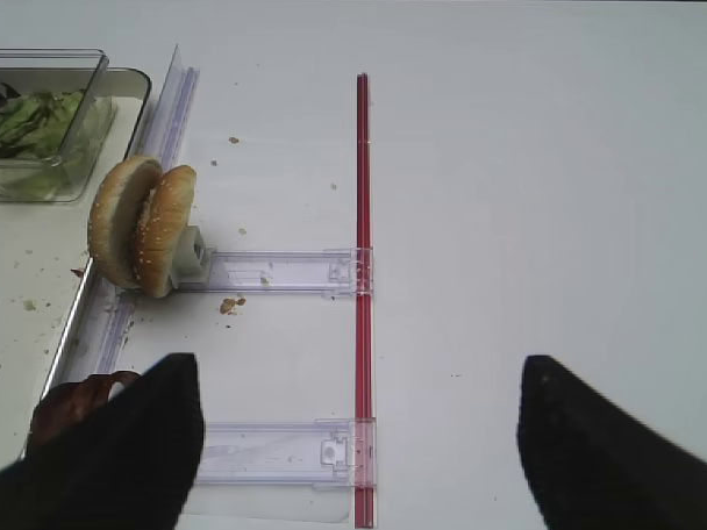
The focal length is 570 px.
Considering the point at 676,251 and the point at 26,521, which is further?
the point at 676,251

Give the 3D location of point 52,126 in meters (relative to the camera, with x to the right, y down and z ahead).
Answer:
(-0.243, -0.113, 0.463)

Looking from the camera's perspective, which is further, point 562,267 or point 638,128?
point 638,128

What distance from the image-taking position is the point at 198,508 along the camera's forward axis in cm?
32.6

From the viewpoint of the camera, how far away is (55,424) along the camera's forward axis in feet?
0.95

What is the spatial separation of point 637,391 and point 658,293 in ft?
0.27

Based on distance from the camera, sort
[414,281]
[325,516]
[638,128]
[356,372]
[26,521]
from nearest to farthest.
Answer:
1. [26,521]
2. [325,516]
3. [356,372]
4. [414,281]
5. [638,128]

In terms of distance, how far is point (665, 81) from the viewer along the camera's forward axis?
0.55 metres

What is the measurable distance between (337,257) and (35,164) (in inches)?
9.25

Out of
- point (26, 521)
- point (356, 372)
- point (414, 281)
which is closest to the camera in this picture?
point (26, 521)

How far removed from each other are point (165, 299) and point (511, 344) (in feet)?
0.79

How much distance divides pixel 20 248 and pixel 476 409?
34.3cm

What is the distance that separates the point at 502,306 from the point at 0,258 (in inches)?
14.26

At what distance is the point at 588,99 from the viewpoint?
20.88 inches

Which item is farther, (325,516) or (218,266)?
(218,266)

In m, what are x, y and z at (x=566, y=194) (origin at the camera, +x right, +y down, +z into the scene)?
(0.174, -0.058, 0.461)

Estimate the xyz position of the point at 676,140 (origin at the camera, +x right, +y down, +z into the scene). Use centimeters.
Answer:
(28.6, -11.1, 49.9)

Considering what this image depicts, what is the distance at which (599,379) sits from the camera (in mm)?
370

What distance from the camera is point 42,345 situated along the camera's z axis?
1.244ft

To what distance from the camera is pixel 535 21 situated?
23.78 inches

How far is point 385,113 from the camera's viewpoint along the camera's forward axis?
517 mm

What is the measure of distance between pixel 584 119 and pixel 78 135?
1.420ft

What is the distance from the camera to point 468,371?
373 mm
